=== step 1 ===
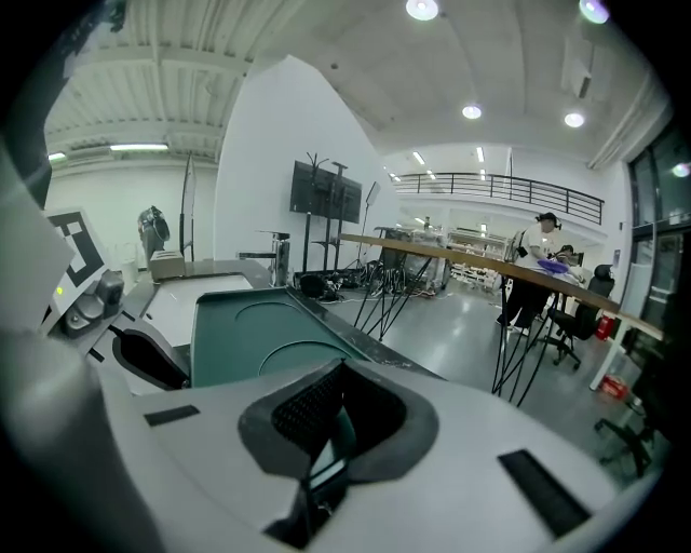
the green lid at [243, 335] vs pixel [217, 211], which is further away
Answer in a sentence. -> For the green lid at [243, 335] versus pixel [217, 211], the deeper object is pixel [217, 211].
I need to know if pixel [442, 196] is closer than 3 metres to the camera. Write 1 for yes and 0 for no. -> 0
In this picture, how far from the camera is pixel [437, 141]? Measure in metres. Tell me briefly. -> Pixel [437, 141] appears at a camera distance of 4.21 metres.
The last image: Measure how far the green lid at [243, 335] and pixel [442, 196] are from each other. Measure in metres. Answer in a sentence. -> A straight line from the green lid at [243, 335] to pixel [442, 196] would be 5.98 metres long.
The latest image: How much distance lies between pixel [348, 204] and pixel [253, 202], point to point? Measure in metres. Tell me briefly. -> The straight-line distance between pixel [348, 204] and pixel [253, 202] is 1.34 metres.
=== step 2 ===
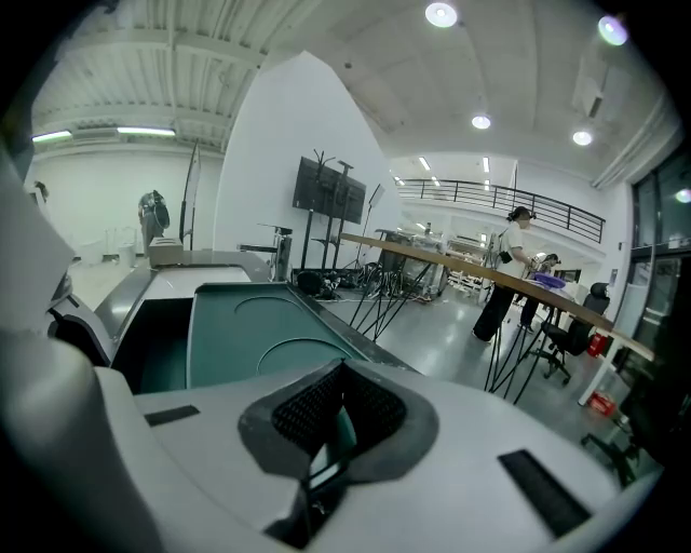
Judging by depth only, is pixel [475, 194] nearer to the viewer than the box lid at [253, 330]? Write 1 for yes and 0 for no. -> 0
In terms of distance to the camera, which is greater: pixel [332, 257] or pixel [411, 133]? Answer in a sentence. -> Checking pixel [332, 257] against pixel [411, 133], the farther from the camera turns out to be pixel [411, 133].
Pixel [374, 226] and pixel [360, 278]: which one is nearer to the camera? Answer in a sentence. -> Of pixel [374, 226] and pixel [360, 278], the camera is closer to pixel [360, 278].
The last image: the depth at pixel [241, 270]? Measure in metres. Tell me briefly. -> The depth of pixel [241, 270] is 0.58 metres.
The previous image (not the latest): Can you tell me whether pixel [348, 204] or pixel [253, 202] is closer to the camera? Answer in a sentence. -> Checking pixel [348, 204] against pixel [253, 202], the one with less depth is pixel [253, 202].
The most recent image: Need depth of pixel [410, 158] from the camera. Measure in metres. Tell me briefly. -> The distance between the lens and pixel [410, 158] is 5.78 metres.
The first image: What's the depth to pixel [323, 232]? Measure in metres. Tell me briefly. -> In camera coordinates, pixel [323, 232] has a depth of 2.38 metres.
